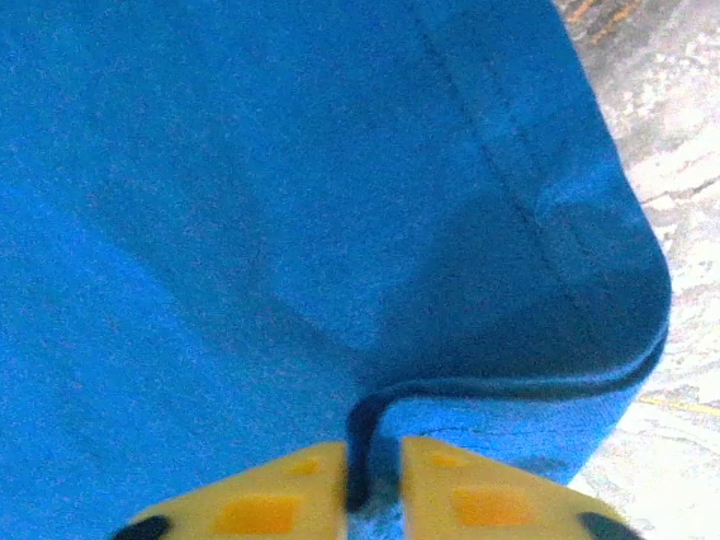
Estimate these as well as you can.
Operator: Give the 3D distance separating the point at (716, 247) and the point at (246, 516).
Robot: Approximately 95 mm.
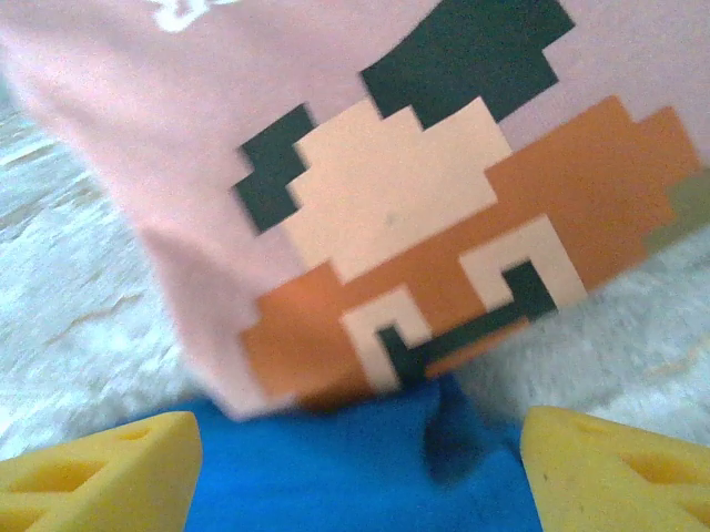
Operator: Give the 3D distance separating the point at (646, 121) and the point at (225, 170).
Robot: Approximately 93 mm.
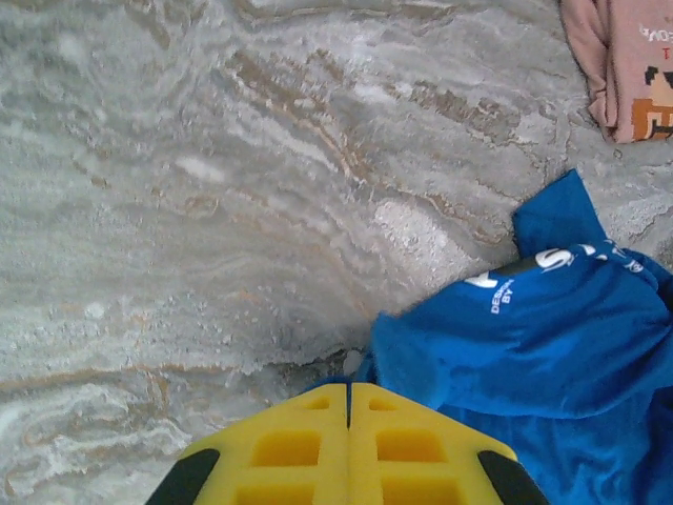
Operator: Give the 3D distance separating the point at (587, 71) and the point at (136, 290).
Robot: Approximately 482 mm.
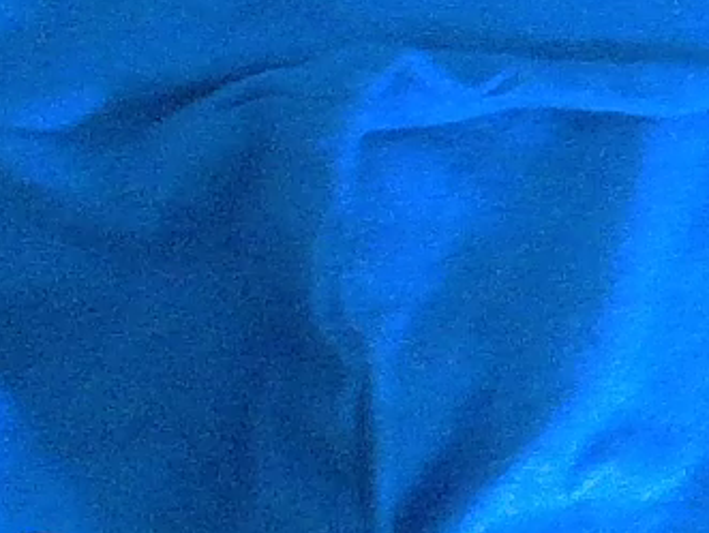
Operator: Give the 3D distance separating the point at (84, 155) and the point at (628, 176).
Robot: Approximately 96 mm.
